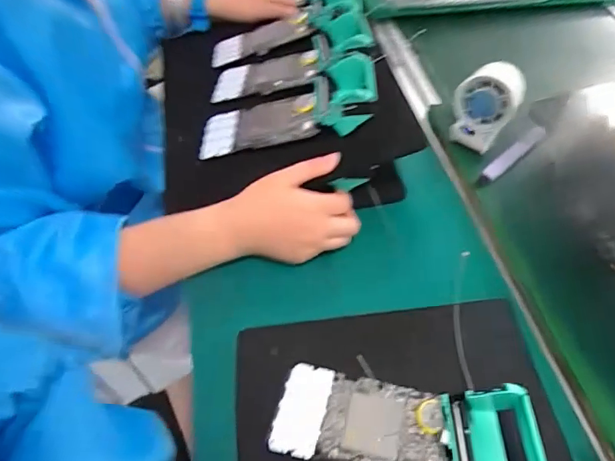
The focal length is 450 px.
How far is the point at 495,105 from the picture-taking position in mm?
469

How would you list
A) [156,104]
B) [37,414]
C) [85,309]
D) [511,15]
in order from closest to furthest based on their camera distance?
[37,414] < [85,309] < [156,104] < [511,15]

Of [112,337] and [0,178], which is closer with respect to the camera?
[0,178]

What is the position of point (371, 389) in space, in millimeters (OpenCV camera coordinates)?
(51, 126, 360)

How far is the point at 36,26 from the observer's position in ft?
1.179

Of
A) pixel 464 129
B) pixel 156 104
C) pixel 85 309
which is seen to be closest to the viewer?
pixel 85 309

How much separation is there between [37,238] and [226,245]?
5.98 inches

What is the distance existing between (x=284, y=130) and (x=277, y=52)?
14.7 cm

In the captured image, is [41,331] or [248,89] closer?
[41,331]

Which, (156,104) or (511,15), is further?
(511,15)

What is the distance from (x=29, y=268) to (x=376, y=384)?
293mm

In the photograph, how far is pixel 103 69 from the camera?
1.496 feet

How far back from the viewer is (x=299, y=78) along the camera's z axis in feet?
1.682

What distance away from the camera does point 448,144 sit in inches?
21.04

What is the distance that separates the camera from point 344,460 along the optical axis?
33.0 cm

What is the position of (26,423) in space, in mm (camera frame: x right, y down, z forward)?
(-171, 118, 298)

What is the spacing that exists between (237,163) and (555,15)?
66.0 cm

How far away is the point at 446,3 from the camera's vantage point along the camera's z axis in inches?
29.01

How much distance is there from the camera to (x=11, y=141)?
34.3cm

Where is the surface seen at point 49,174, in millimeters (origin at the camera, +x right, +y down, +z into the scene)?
(-217, -48, 401)

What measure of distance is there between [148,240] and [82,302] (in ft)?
0.237

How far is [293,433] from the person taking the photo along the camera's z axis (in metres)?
0.344

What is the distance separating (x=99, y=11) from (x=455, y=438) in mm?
499
